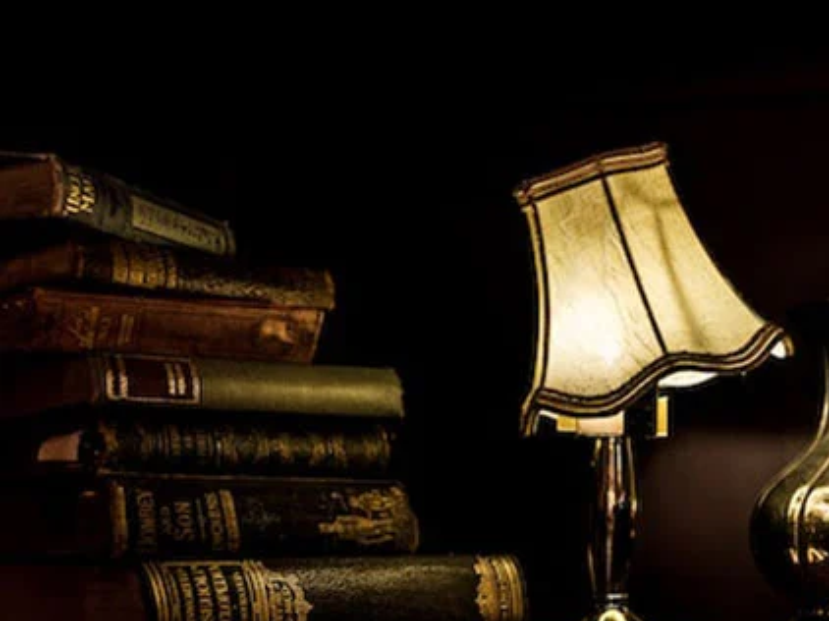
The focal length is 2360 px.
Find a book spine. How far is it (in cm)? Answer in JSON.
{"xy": [329, 606], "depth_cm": 144.2}
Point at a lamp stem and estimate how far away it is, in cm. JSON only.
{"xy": [611, 572], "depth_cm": 150.6}
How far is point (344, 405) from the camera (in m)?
1.556
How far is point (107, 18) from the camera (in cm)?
174.0
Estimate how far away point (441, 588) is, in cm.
149.7
